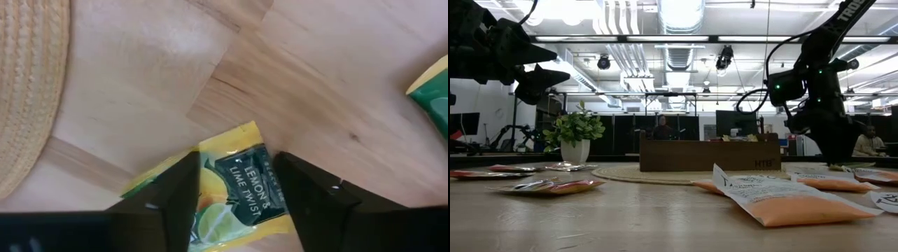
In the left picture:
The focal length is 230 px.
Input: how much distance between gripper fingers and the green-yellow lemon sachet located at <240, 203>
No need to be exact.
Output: It's 2 centimeters.
